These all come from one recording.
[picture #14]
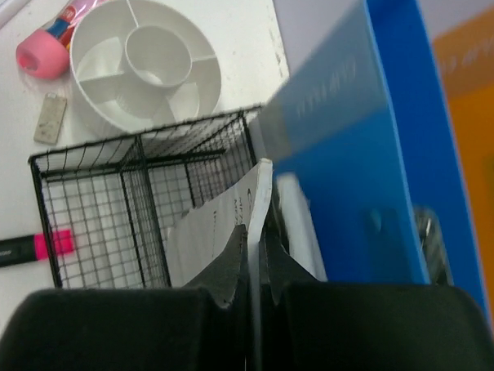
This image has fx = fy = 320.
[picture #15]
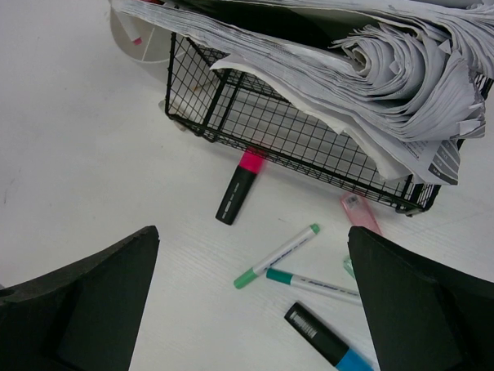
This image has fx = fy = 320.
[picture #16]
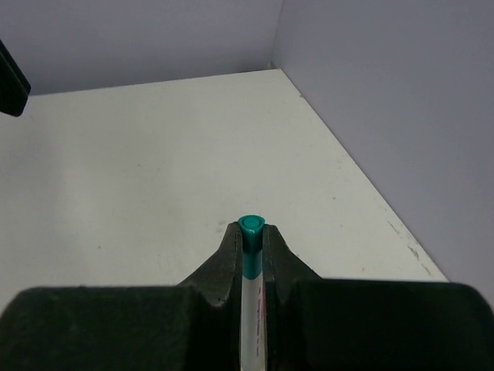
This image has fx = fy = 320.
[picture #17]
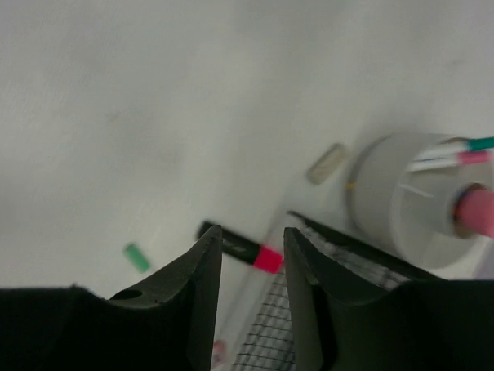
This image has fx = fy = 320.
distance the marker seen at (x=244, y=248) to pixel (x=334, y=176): 133 millimetres
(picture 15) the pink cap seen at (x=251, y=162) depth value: 398 millimetres
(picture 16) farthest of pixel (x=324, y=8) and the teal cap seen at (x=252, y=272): pixel (x=324, y=8)
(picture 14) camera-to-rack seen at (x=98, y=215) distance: 362 millimetres
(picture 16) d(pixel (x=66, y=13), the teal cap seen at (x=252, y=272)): 499 millimetres
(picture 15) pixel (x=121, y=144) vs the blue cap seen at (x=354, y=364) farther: pixel (x=121, y=144)
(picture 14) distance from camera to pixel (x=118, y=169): 369 millimetres
